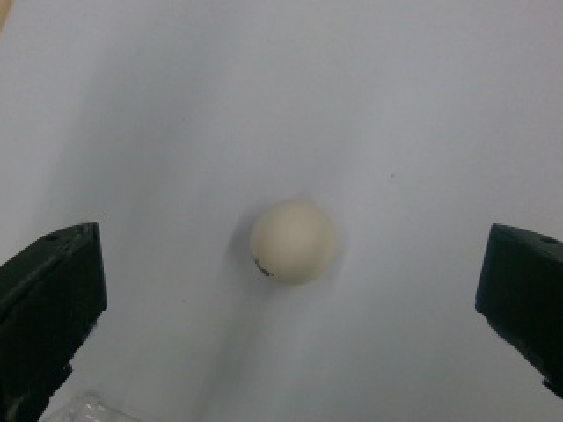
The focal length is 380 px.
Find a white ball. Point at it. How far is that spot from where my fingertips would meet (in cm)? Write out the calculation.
Where the fingertips would meet: pixel (289, 236), depth: about 11.4 cm
White ball: pixel (291, 241), depth: about 16.8 cm
Forward = object depth - fingertip depth = 16.8 - 11.4 = 5.4 cm
Right of the fingertips: about 0.5 cm
Down from the fingertips: about 0.6 cm
Total distance = sqrt(forward^2 + right^2 + down^2) = sqrt(5.4^2 + 0.5^2 + 0.6^2) = 5.5 cm
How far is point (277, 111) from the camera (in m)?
0.213
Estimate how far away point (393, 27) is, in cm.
20.8
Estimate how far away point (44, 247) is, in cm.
7.5
